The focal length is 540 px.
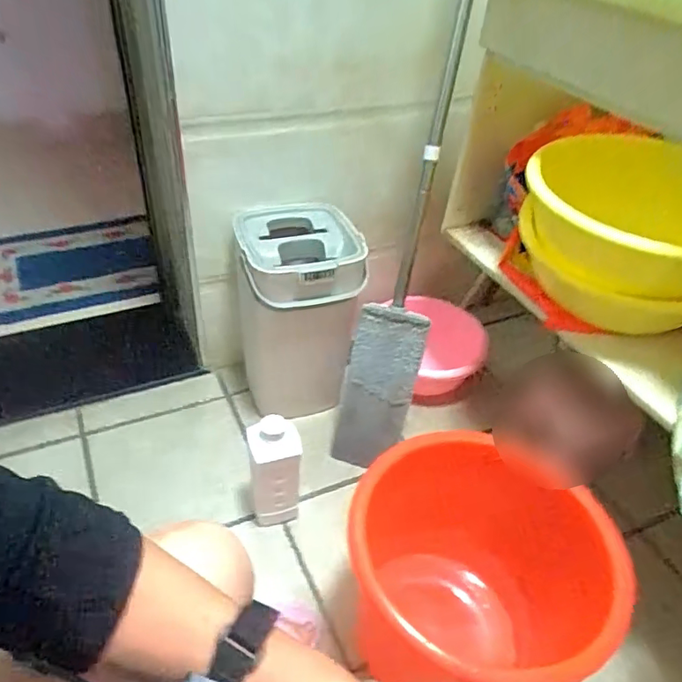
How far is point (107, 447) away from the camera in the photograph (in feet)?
3.54

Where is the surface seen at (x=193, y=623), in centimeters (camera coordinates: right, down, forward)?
(-8.9, 17.0, 30.9)

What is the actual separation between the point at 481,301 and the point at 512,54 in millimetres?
653

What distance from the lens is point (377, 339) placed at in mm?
955

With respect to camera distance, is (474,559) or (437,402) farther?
(437,402)

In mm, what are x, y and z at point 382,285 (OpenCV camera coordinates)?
(100, -133, 1325)

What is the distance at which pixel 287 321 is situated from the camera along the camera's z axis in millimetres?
1113

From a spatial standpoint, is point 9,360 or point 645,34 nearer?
point 645,34

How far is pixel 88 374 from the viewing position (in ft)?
4.52

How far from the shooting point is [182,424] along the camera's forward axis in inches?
44.17

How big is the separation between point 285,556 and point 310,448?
247mm

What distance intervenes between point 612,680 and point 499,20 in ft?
3.24

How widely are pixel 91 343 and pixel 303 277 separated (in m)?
0.77

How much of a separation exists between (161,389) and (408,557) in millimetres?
622

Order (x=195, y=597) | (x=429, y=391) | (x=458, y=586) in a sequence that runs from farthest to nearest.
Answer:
(x=429, y=391) > (x=458, y=586) > (x=195, y=597)

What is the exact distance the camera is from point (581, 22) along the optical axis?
0.84 metres

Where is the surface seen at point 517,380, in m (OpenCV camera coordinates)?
(0.382, 0.088, 1.185)

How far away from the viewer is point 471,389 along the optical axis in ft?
3.94

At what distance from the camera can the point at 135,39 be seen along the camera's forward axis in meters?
1.17

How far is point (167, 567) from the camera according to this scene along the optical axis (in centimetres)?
32.9

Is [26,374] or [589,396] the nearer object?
[589,396]

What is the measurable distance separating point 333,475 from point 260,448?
29.8 centimetres

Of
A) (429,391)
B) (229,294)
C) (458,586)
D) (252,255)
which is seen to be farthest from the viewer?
(429,391)
